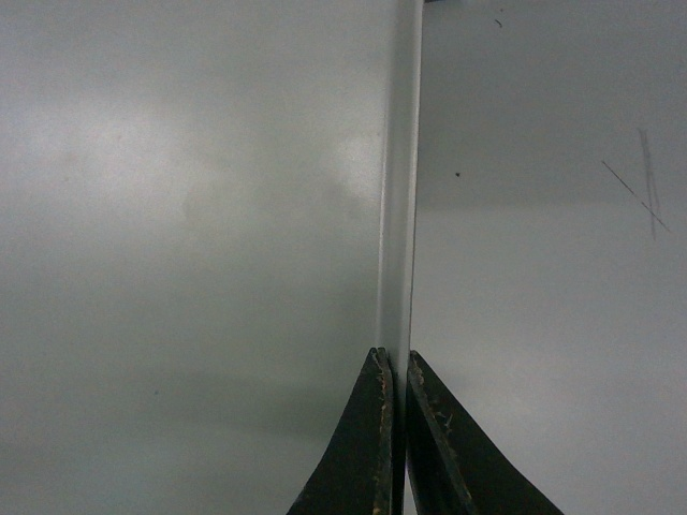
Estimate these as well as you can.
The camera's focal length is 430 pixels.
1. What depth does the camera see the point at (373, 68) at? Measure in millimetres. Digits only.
116
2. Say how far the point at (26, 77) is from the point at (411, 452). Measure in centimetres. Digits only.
15.4
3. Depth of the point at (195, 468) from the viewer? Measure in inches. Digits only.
4.4
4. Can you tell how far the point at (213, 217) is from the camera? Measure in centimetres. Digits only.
11.8
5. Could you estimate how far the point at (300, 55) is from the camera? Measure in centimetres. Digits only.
12.0
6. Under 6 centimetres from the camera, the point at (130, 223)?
No
